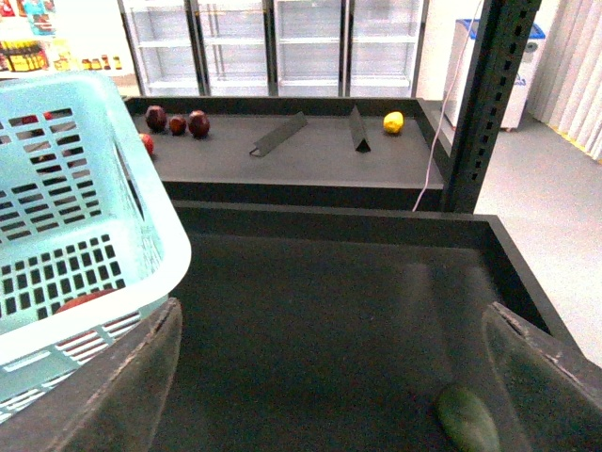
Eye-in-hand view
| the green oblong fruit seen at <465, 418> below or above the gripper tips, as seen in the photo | below |
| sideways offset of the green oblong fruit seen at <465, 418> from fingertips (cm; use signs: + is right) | 18 |
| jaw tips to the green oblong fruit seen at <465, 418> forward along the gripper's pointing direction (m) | 0.19 |
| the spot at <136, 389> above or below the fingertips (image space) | below |
